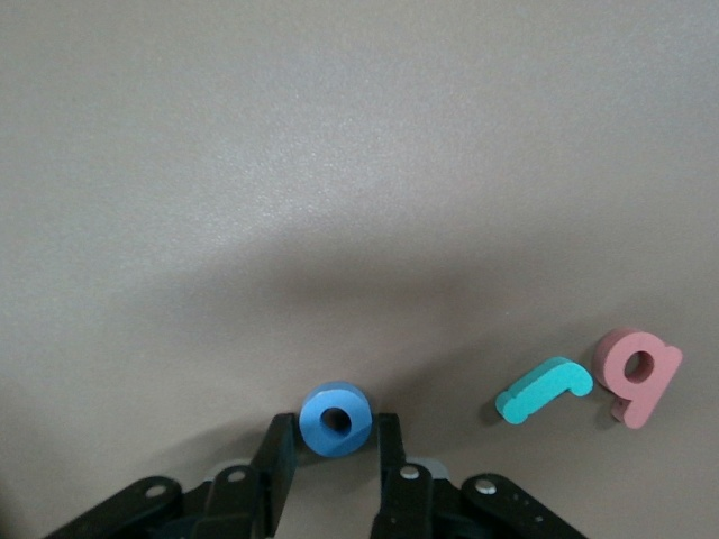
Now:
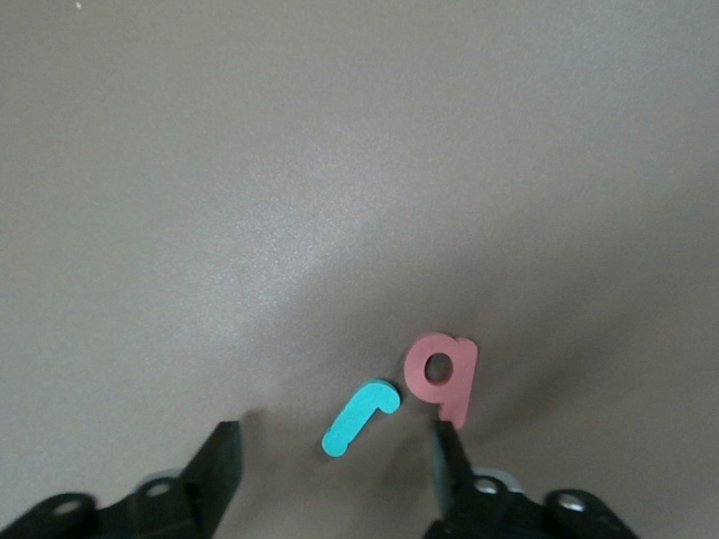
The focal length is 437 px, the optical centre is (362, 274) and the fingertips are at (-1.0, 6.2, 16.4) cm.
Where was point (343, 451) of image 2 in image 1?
[521, 421]
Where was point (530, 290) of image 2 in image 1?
out of view
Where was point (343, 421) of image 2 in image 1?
[531, 391]
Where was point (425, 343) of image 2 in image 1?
[634, 338]
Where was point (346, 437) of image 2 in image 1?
[529, 407]
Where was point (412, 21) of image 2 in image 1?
out of view
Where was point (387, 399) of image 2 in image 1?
[581, 381]
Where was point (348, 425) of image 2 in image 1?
[535, 396]
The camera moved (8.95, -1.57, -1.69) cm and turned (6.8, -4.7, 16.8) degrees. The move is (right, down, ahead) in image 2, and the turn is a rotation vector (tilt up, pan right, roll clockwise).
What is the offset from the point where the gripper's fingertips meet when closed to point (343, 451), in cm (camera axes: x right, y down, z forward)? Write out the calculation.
Same point in image 1: (521, 421)
Lens distortion: small
Corrected for the turn = (521, 421) rotated by (-6.8, 4.7, -16.8) degrees = (618, 424)
Parallax in x = 618 - 343 = 275 px
Pixels from centre = 618 - 362 = 256 px
Depth = (focal length * move right - pixels from centre * move ahead) / parallax = (437 * 8.95 - 256 * (-1.69)) / 275 = (3911.15 - (-432.64)) / 275 = 4343.79 / 275 = 15.8 cm
Right of the camera = (x - centre x) * depth / focal length = (343 - 362) * 15.8 / 437 = -0.7 cm
Down from the camera = (y - centre y) * depth / focal length = (451 - 274) * 15.8 / 437 = 6.4 cm
Offset = (right, down, depth) - fingertips = (-0.7, 6.4, 15.8) - (-1.0, 6.2, 16.4) = (0.3, 0.2, -0.6) cm
Is that point where the fingertips would close? yes
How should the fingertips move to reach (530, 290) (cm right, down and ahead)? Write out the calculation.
Same point in image 1: out of view, so can't triangulate
Depth by eye ~ 16.3 cm
Right of the camera = (x - centre x) * depth / focal length = (530 - 362) * 16.3 / 437 = 6.3 cm
Down from the camera = (y - centre y) * depth / focal length = (290 - 274) * 16.3 / 437 = 0.6 cm
Offset = (right, down, depth) - fingertips = (6.3, 0.6, 16.3) - (-1.0, 6.2, 16.4) = (7.3, -5.6, -0.1) cm
Is that point where the fingertips would close? no
